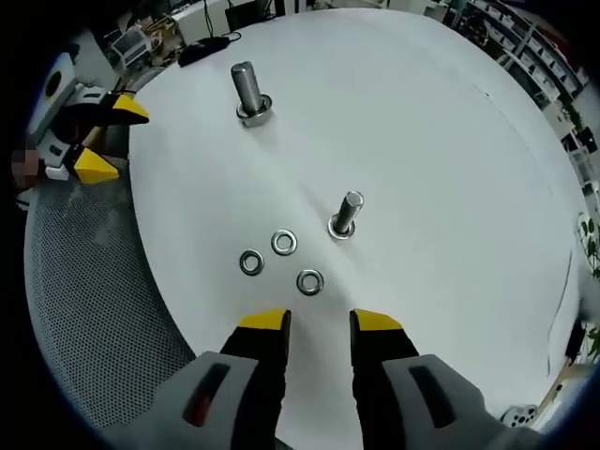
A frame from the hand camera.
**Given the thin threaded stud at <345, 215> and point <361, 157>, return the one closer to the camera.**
the thin threaded stud at <345, 215>

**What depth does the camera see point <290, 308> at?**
13.5 cm

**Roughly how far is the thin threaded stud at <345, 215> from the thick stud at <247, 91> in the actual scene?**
13.6 cm

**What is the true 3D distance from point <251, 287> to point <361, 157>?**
14.1 cm

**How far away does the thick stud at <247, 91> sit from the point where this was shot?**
13.6 cm

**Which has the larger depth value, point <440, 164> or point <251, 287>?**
point <440, 164>

